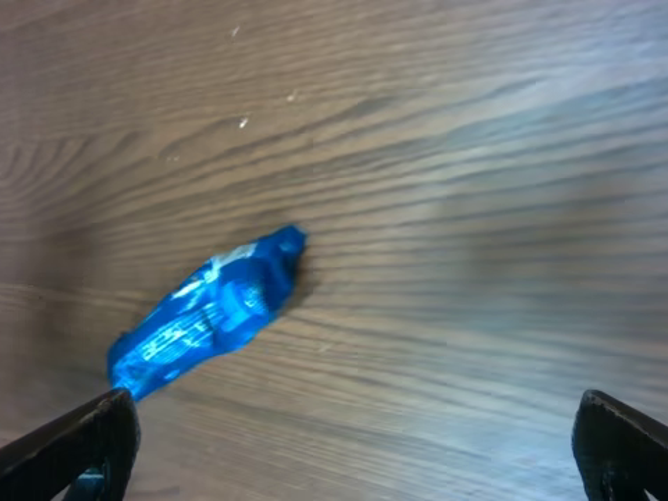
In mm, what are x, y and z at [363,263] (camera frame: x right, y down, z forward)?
(17, 7, 254)

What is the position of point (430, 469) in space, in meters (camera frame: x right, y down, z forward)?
(0.056, 0.127, 0.258)

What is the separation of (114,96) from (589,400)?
1.118 feet

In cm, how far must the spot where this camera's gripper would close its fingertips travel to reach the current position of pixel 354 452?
20.9

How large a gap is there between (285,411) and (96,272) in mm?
193

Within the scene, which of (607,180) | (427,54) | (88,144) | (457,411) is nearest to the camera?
(607,180)

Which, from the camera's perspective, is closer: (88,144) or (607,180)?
(607,180)

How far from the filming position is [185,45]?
0.285 meters

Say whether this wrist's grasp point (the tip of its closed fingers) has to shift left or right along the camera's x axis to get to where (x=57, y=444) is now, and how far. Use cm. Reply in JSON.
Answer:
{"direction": "left", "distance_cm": 4.8}

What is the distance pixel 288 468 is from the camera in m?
0.311

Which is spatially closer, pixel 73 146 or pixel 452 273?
pixel 452 273

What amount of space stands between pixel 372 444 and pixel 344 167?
0.167m

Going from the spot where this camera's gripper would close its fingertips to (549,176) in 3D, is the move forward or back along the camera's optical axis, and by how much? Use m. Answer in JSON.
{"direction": "forward", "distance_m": 0.107}

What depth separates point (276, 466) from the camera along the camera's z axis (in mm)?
315

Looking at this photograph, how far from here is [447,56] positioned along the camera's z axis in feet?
0.698

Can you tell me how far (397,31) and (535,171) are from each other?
97 millimetres

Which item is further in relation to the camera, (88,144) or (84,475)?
(88,144)

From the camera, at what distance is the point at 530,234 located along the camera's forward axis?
0.210 meters

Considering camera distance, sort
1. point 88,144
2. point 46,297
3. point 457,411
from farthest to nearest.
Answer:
point 46,297 > point 88,144 > point 457,411

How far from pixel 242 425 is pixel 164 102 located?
228 millimetres

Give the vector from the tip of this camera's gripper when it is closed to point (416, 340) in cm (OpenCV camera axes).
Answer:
(4.2, 1.5, 15.3)

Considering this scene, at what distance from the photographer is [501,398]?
23.1cm

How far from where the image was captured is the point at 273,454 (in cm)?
31.4

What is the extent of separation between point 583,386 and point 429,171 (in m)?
0.128

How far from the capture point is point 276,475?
317mm

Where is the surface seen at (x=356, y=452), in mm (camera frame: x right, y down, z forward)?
(15, 126, 281)

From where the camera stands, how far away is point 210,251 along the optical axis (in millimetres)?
306
